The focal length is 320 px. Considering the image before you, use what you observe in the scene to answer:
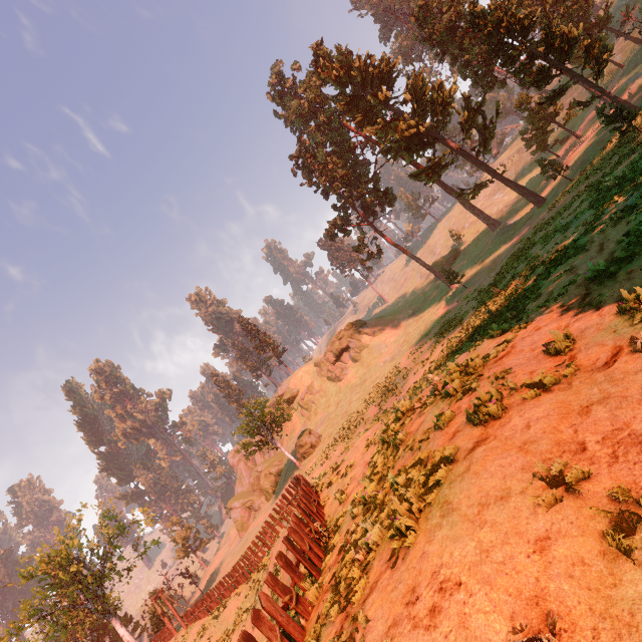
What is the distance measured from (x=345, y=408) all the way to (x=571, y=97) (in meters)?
62.4

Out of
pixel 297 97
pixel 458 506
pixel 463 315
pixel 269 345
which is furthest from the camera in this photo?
pixel 269 345

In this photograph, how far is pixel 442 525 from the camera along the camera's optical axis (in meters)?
4.72

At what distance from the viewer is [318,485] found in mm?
15680

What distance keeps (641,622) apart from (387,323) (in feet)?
171

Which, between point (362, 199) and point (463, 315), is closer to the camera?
point (463, 315)

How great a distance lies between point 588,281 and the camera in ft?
33.6

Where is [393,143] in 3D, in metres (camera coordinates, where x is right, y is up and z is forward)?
(8.08, 19.67, 35.66)

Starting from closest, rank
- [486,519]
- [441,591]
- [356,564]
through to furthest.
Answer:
[441,591] < [486,519] < [356,564]

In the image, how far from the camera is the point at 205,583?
5494cm

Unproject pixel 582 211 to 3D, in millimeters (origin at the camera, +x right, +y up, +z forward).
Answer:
(16739, 7036, 20562)

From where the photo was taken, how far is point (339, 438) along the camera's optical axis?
34719 millimetres

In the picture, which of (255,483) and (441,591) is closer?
(441,591)

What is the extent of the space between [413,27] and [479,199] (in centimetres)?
4022

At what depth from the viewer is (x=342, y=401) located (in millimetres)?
45812

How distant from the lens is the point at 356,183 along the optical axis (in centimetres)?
4503

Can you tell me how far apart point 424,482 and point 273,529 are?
59.3 feet

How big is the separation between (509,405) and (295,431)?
50892 mm

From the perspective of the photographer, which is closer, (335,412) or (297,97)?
(335,412)

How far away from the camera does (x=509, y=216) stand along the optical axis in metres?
43.8

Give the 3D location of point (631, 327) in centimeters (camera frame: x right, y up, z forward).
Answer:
(620, -13, 641)

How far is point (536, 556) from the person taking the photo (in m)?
3.60

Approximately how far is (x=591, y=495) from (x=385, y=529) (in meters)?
3.75
